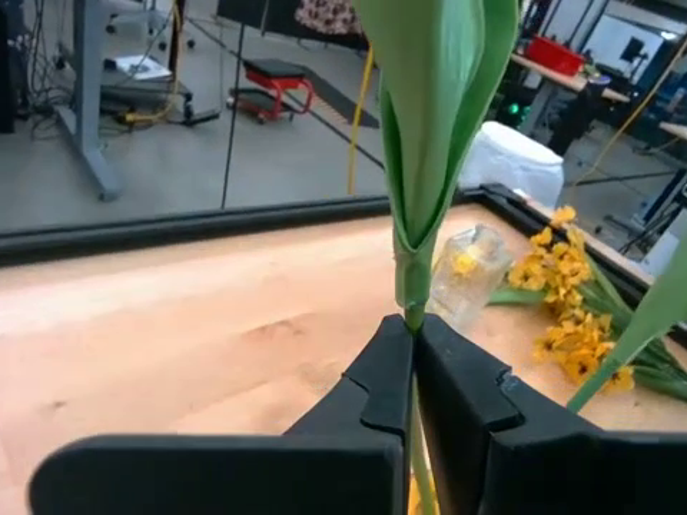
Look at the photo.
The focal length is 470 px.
Compute the depth of the spot at pixel (92,429) in camera coordinates. No need to be exact.

25cm

What is the depth value of the spot at pixel (93,225)? No need to be exact.

36cm

Camera distance of the spot at pixel (56,243)? No need to be exact.

34cm

Compute the depth of the spot at pixel (69,138) in camera coordinates. No need to be exact.

211cm

Which is the closer of the two, the spot at pixel (341,106) or the spot at pixel (514,348)?

the spot at pixel (514,348)

depth of the spot at pixel (640,49)
No need to be exact.

395cm

Compute the norm of the vector from the spot at pixel (69,138) to the spot at pixel (514,348). No need to be exact.

225cm

